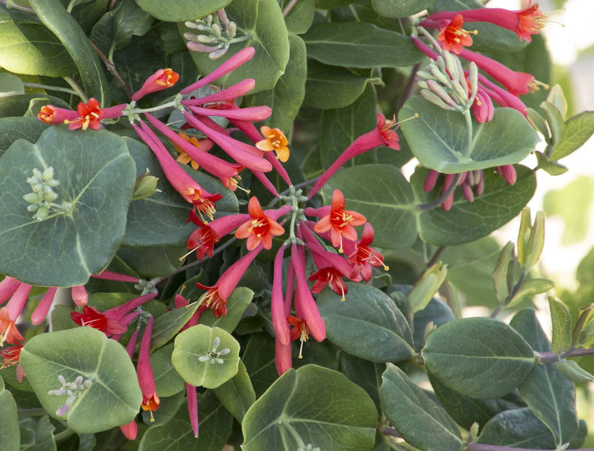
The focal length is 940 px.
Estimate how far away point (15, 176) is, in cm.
31.9
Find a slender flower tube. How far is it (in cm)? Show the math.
Pixel: (502, 19)
Opposite edges: (429, 16), (544, 22)
Apparent size = sqrt((544 - 429)**2 + (22 - 16)**2) = 115 px
Actual size ~ 4.7 cm
Depth = focal length * actual size / apparent size = 940 * 4.7 / 115 = 38.4 cm
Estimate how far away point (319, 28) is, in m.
0.402
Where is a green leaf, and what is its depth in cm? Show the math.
Pixel: (547, 383)
Opposite edges: (522, 310), (566, 442)
Apparent size = sqrt((566 - 522)**2 + (442 - 310)**2) = 139 px
Actual size ~ 5.8 cm
Depth = focal length * actual size / apparent size = 940 * 5.8 / 139 = 39.2 cm
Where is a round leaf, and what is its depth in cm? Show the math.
Pixel: (453, 138)
Opposite edges: (402, 131), (535, 144)
Apparent size = sqrt((535 - 402)**2 + (144 - 131)**2) = 134 px
Actual size ~ 5.3 cm
Depth = focal length * actual size / apparent size = 940 * 5.3 / 134 = 37.2 cm
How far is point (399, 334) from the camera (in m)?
0.374
